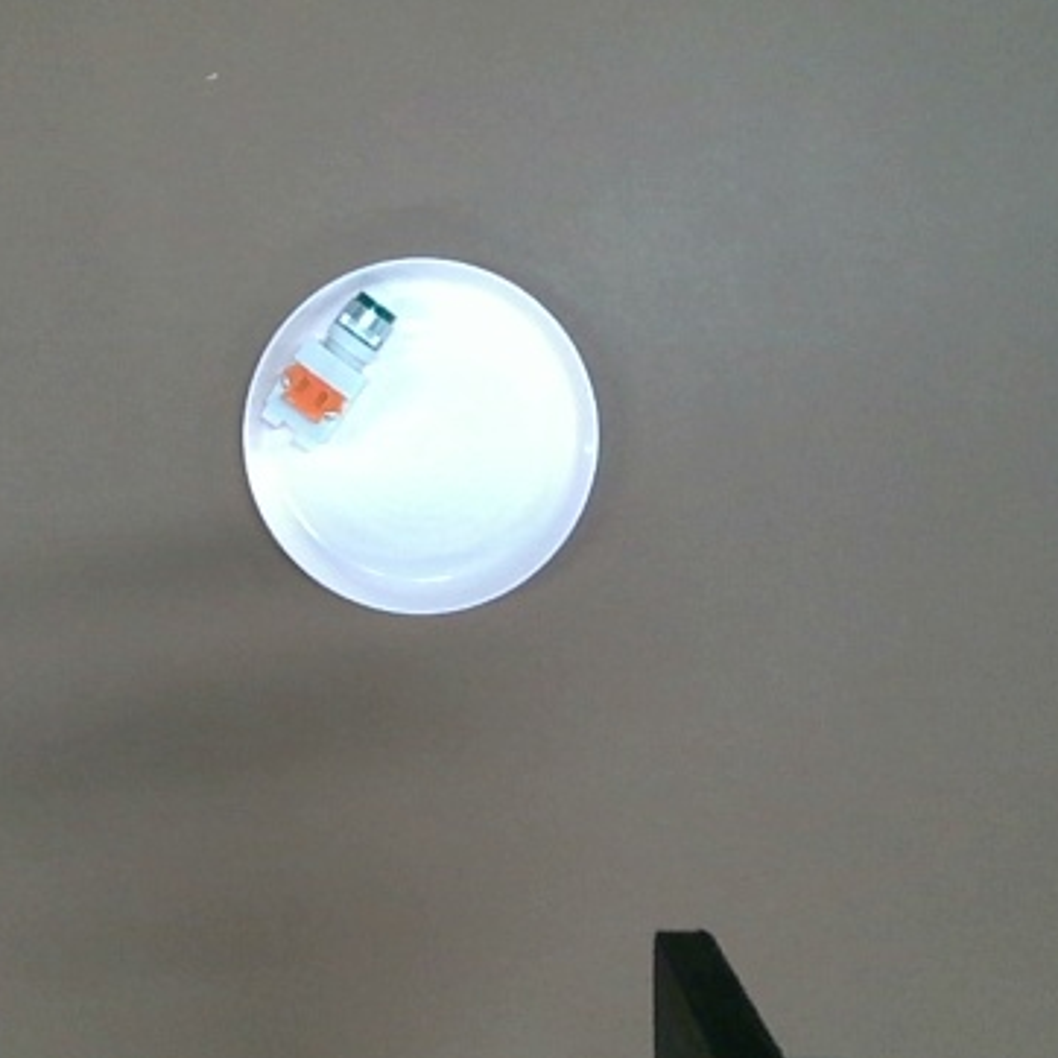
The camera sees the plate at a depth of 0.601 m.
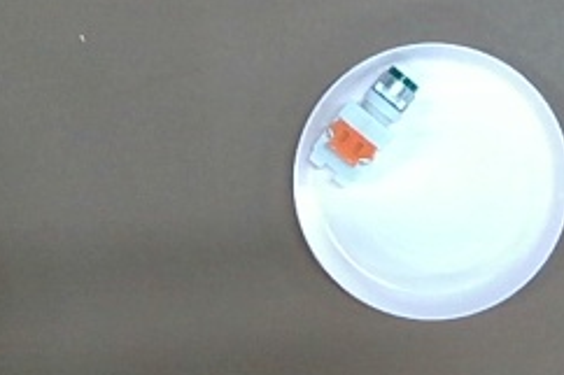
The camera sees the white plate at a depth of 0.616 m.
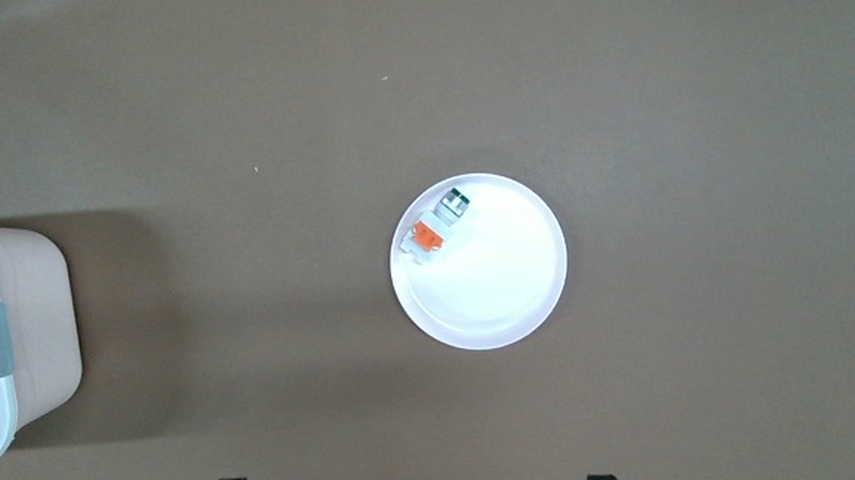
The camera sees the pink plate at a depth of 0.615 m.
